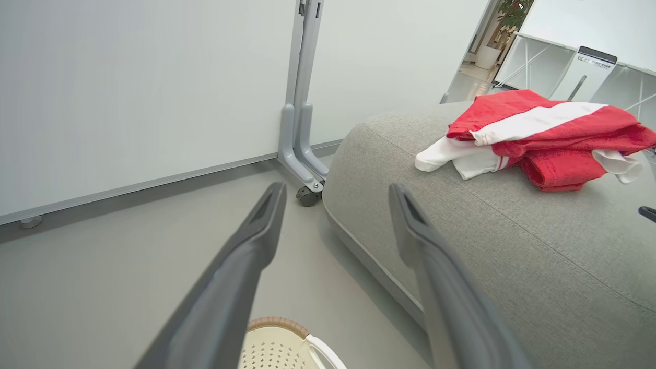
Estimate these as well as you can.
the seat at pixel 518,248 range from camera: 318 mm
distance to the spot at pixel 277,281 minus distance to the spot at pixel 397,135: 94 mm
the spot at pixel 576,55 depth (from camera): 2309 mm
